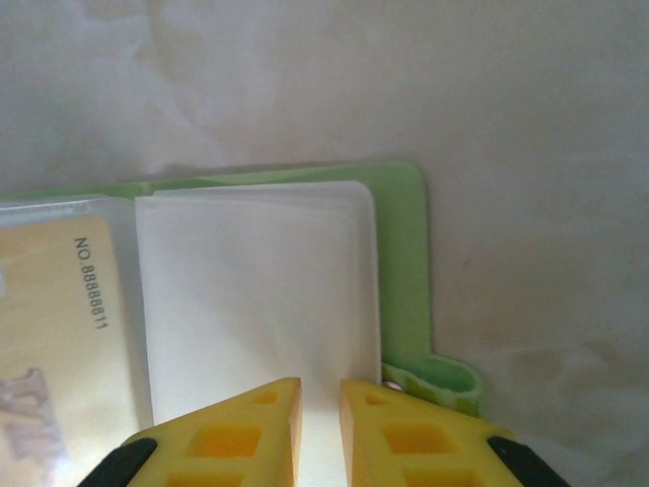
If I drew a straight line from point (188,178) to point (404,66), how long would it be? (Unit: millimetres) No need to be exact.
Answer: 60 mm
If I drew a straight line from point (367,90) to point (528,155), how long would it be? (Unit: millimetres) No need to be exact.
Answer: 32 mm
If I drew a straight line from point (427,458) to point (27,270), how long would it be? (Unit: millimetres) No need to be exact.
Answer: 101 mm
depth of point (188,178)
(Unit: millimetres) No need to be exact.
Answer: 103 mm
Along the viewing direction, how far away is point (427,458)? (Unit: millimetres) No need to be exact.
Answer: 59 mm
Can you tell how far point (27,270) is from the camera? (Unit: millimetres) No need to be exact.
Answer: 99 mm
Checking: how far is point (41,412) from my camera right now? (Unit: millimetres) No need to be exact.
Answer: 105 mm
